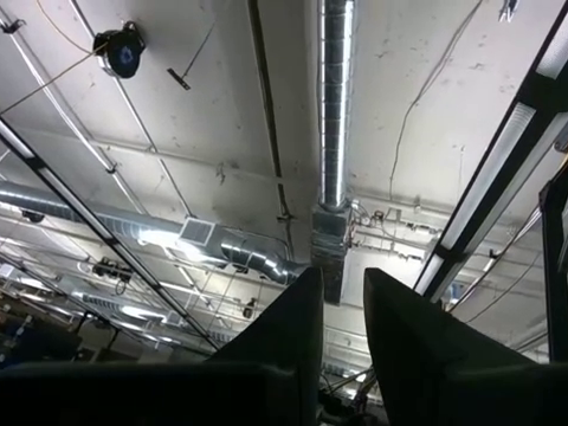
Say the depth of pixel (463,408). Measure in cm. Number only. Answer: 4.9
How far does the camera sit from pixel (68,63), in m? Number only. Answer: 2.511
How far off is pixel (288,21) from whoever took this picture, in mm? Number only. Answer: 1900
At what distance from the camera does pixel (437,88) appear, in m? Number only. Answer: 1.995
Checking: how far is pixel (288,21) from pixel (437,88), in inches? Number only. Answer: 33.4
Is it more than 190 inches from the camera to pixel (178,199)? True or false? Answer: False.
